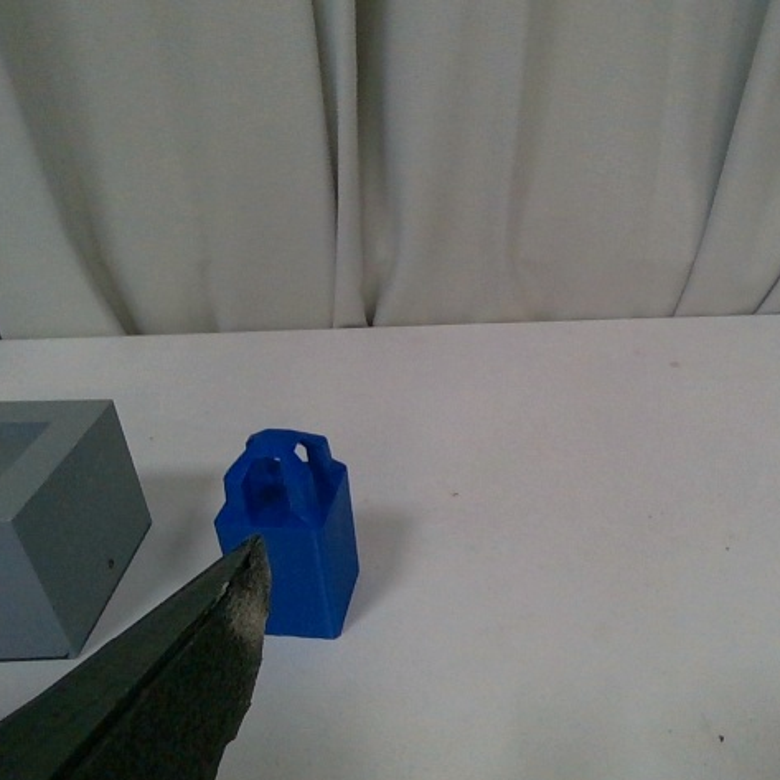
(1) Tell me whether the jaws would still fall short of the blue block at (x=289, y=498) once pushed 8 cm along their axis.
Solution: Yep.
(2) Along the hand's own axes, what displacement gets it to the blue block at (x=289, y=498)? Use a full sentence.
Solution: In the tool frame, the offset from the fingertips to the blue block at (x=289, y=498) is 8.5 cm left, 9.8 cm down and 13.7 cm forward.
